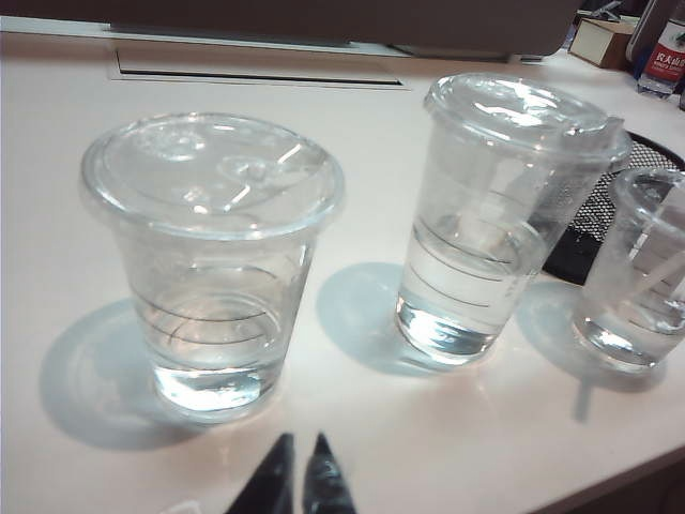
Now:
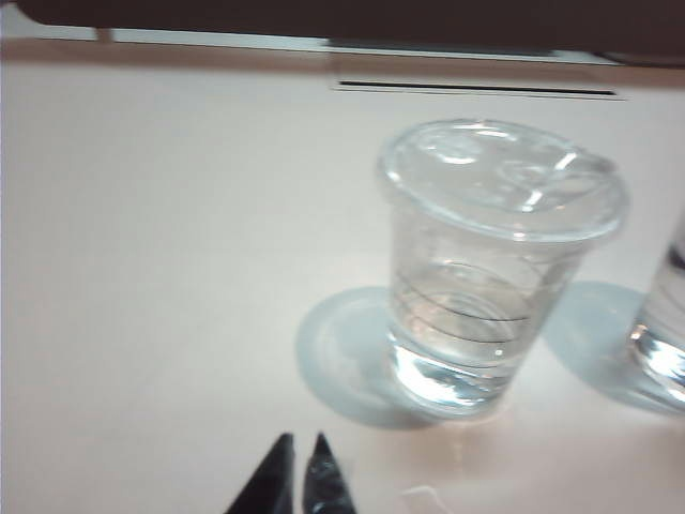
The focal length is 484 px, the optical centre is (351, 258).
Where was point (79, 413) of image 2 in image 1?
out of view
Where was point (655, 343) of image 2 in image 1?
[414, 313]
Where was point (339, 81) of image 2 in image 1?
[120, 70]
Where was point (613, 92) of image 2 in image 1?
[401, 83]
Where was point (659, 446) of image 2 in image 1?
[417, 408]
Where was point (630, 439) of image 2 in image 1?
[393, 407]
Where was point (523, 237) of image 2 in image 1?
[228, 235]
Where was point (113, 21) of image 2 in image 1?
out of view
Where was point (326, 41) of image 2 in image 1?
[109, 26]
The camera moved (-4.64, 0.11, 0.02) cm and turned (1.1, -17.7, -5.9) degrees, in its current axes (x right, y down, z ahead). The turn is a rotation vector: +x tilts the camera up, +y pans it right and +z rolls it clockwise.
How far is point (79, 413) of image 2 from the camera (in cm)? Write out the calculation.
In image 1: out of view, so can't triangulate
Depth by eye ≈ 23.5 cm
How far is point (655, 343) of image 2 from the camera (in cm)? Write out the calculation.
In image 1: (414, 313)
Lens distortion: small
Corrected for the turn = (414, 313) rotated by (-1.1, 17.7, 5.9) degrees = (571, 343)
Disparity in x = 571 - 655 = -84 px
Pixels from centre = 571 - 351 = 220 px
Depth = (focal length · move right - pixels from centre · move ahead) / disparity = (484 · (-4.64) - 220 · 0.02) / (-84) = (-2245.76 - 4.4) / (-84) = -2250.16 / (-84) = 26.8 cm
